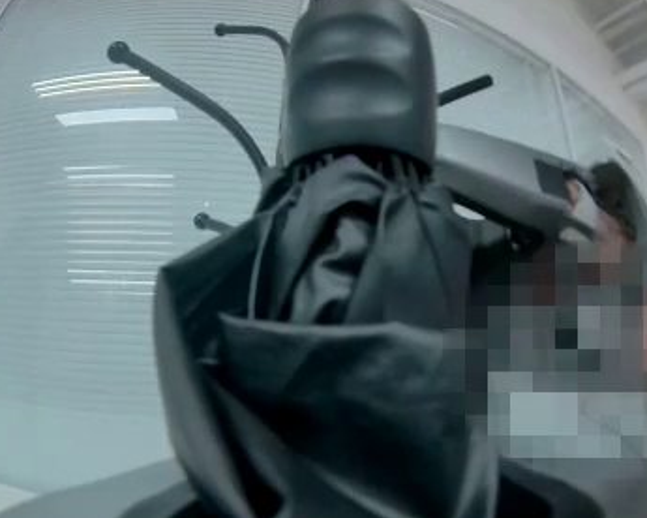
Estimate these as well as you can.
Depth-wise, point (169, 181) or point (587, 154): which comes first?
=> point (169, 181)
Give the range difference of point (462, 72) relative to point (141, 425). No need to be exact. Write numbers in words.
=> four hundred thirty-nine millimetres
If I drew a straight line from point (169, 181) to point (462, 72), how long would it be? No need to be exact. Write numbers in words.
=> one thousand two hundred twenty-five millimetres
